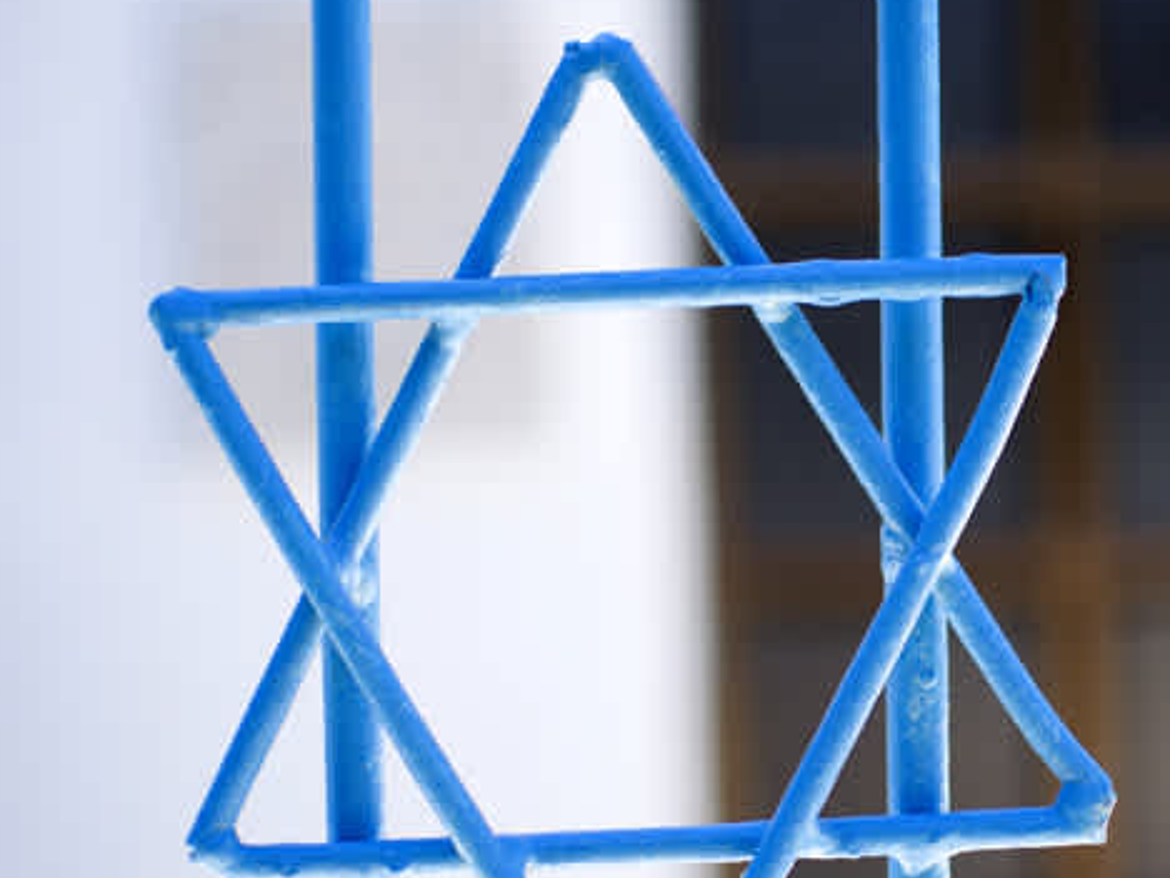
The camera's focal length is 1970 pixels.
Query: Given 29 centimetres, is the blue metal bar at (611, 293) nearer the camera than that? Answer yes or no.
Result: no
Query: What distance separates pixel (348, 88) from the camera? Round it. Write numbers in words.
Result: forty-one centimetres
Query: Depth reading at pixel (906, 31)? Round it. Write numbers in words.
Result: forty centimetres
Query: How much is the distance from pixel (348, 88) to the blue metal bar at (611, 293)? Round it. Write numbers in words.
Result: eight centimetres
